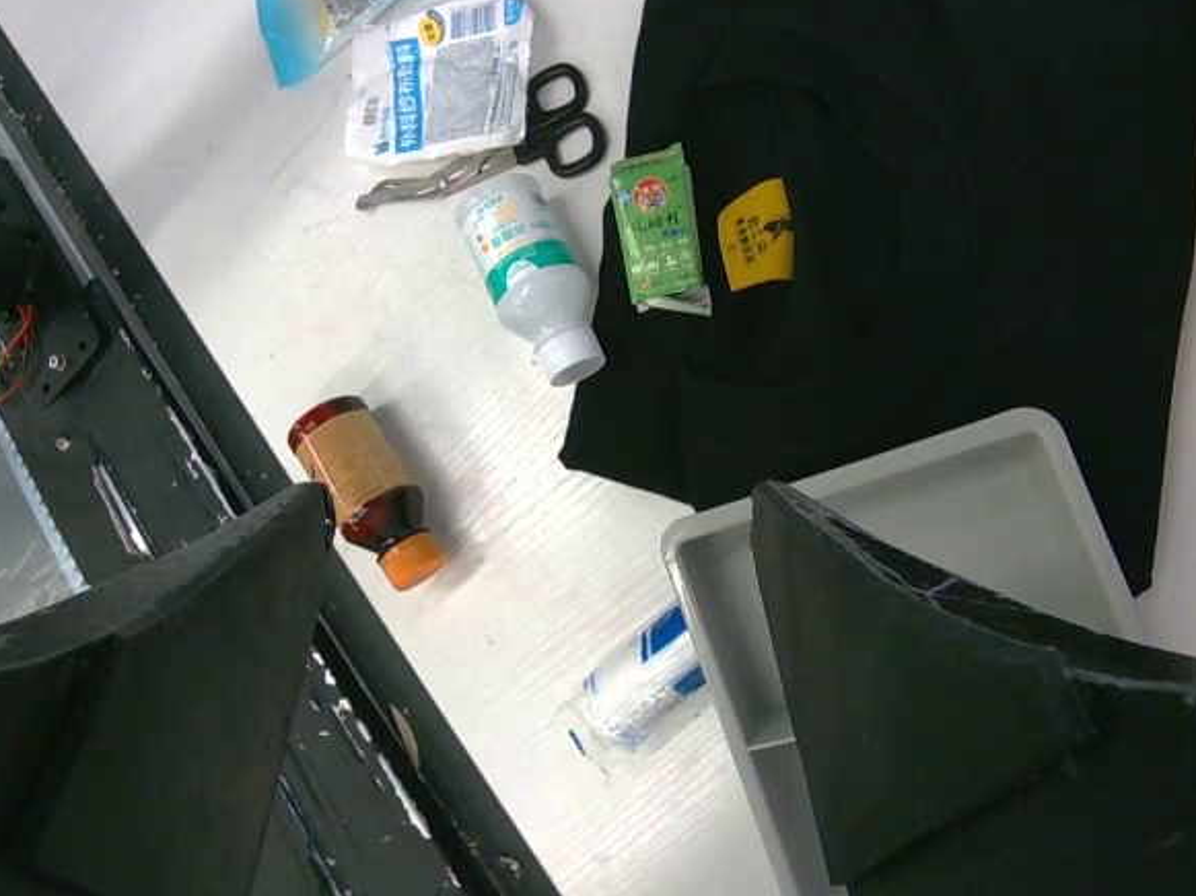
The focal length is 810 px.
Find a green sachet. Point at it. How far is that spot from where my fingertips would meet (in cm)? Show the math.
Where the fingertips would meet: at (539, 497), depth ≈ 14.9 cm
Green sachet: at (657, 229), depth ≈ 35.1 cm
Forward = object depth - fingertip depth = 35.1 - 14.9 = 20.2 cm
Right of the fingertips ≈ 4.9 cm
Down from the fingertips ≈ -9.4 cm
Straight-line distance = √(forward² + right² + down²) = √(20.2² + 4.9² + (-9.4)²) = 22.8 cm
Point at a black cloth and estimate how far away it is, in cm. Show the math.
Pixel: (962, 136)
Edges: (626, 151), (1193, 254)
Span in the image = √((1193 - 626)² + (254 - 151)²) = 576 px
Actual span ≈ 23.0 cm
Depth = focal length × actual span / span in the image = 810 × 23.0 / 576 = 32.3 cm
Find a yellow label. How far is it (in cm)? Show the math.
Pixel: (756, 235)
Edges: (719, 242), (791, 227)
Span in the image = √((791 - 719)² + (242 - 227)²) = 74 px
Actual span ≈ 3.0 cm
Depth = focal length × actual span / span in the image = 810 × 3.0 / 74 = 32.8 cm
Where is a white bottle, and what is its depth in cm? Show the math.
Pixel: (530, 270)
Edges: (481, 185), (587, 376)
Span in the image = √((587 - 481)² + (376 - 185)²) = 218 px
Actual span ≈ 10.5 cm
Depth = focal length × actual span / span in the image = 810 × 10.5 / 218 = 39.0 cm
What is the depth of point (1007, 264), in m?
0.305
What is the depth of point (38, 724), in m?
0.063
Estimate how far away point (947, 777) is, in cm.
7.8
